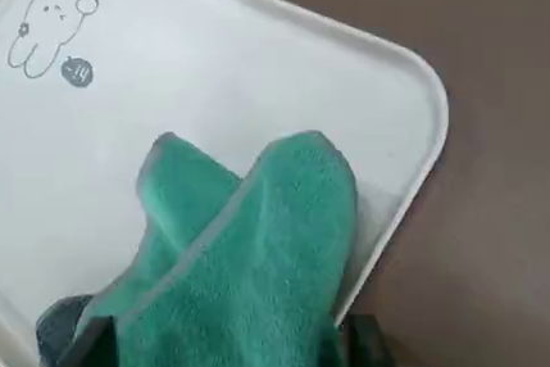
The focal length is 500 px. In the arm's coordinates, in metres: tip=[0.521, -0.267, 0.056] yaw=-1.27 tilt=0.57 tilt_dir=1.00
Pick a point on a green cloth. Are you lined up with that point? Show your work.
Green cloth: at (249, 277)
Going straight down, the gripper lands at: (236, 326)
Error right in the image ≈ 0.002 m
Error up in the image ≈ 0.015 m
Image right, in the arm's axes = (cos(yaw), sin(yaw)) = (cos(-1.27), sin(-1.27)) = (0.296, -0.955)
Image up, in the arm's axes = (-sin(yaw), cos(yaw)) = (0.955, 0.296)
Move = error right × image right + error up × image up = 0.002 × (0.296, -0.955) + 0.015 × (0.955, 0.296) = (0.015, 0.003) m
Target = tip + move = (0.521, -0.267) + (0.015, 0.003) = (0.536, -0.264) m
Length of the move = √(0.015² + 0.003²) = 0.015 m
Lined up (within 0.02 m)? 0.015 < 0.02, so yes
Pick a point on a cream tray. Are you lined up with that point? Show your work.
Cream tray: at (109, 99)
Going straight down, the gripper lands at: (236, 326)
Error right in the image ≈ -0.102 m
Error up in the image ≈ 0.116 m
Image right, in the arm's axes = (cos(yaw), sin(yaw)) = (cos(-1.27), sin(-1.27)) = (0.296, -0.955)
Image up, in the arm's axes = (-sin(yaw), cos(yaw)) = (0.955, 0.296)
Move = error right × image right + error up × image up = -0.102 × (0.296, -0.955) + 0.116 × (0.955, 0.296) = (0.081, 0.132) m
Target = tip + move = (0.521, -0.267) + (0.081, 0.132) = (0.602, -0.135) m
Length of the move = √(0.081² + 0.132²) = 0.155 m
Lined up (within 0.02 m)? 0.155 ≥ 0.02, so no
